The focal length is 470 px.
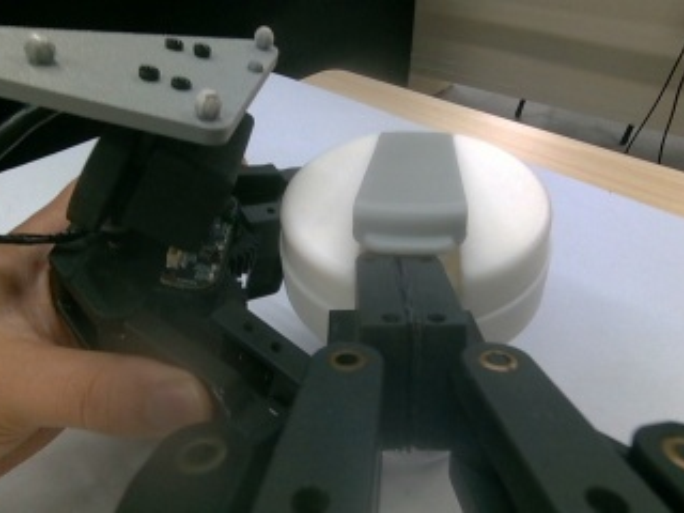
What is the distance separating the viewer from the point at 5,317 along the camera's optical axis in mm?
131

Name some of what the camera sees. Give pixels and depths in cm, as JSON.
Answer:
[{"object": "container", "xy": [417, 223], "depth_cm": 9.2}, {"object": "grey latch", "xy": [411, 187], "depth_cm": 10.0}]

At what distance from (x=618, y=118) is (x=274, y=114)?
3.979 feet

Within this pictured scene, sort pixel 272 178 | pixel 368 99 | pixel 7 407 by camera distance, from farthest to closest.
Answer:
pixel 368 99 > pixel 272 178 > pixel 7 407

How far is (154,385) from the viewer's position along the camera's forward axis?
10.8cm

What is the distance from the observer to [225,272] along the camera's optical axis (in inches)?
5.60

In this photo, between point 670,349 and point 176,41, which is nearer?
point 176,41

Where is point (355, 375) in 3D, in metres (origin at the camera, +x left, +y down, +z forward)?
(-0.002, 0.017, 0.067)

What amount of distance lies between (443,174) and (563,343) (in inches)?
6.30

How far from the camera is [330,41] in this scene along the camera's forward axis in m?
1.084

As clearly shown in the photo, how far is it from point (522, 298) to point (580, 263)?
0.198m

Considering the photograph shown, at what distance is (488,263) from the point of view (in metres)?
0.092

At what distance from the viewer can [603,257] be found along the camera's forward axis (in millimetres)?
272

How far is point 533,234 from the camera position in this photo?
10.1cm

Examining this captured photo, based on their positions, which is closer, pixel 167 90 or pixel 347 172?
pixel 167 90

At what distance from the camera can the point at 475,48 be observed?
1427 mm

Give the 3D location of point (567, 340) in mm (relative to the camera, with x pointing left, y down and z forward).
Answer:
(-113, 42, 230)

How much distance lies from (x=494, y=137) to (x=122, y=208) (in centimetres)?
39.3
